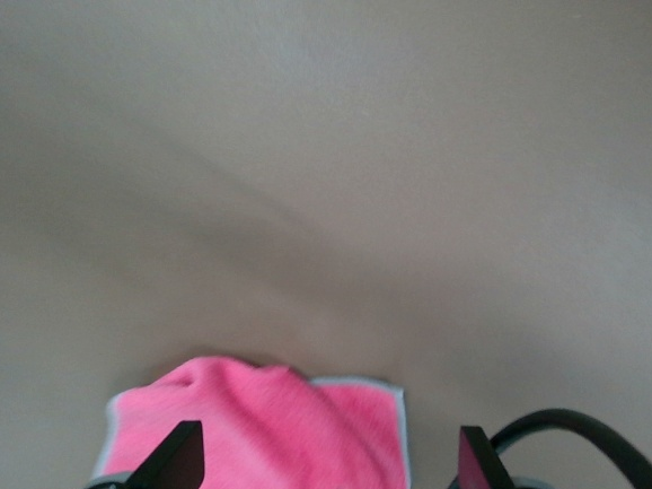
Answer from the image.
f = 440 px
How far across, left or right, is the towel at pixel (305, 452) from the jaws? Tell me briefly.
About 2.7 cm left.
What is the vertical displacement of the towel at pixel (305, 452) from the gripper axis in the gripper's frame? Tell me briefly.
I'd say 7.2 cm down.
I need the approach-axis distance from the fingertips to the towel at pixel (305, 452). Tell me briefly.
I'd say 11.5 cm.
